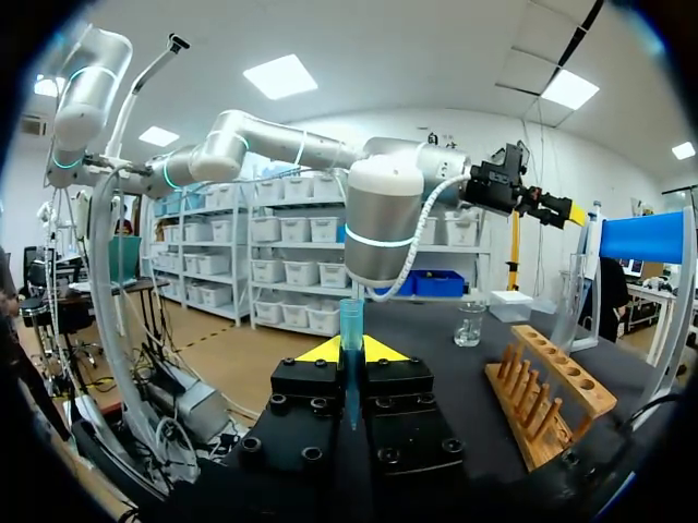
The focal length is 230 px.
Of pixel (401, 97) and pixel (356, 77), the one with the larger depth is pixel (401, 97).
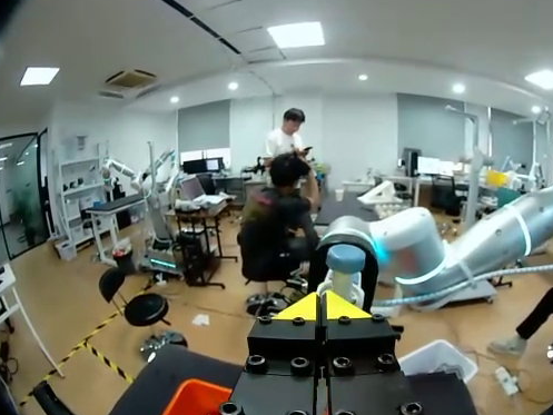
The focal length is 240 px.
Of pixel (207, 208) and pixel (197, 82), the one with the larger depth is pixel (197, 82).
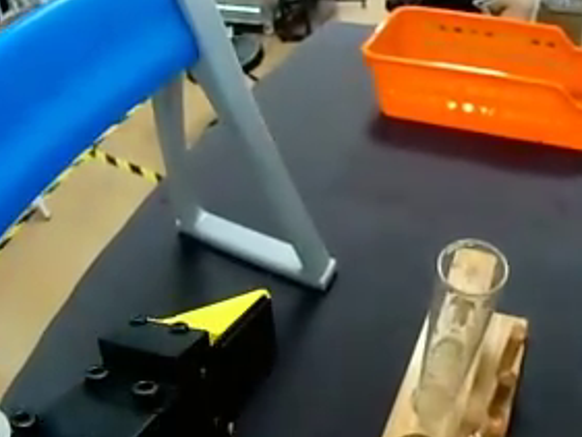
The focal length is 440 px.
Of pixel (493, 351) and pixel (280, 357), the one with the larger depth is pixel (280, 357).
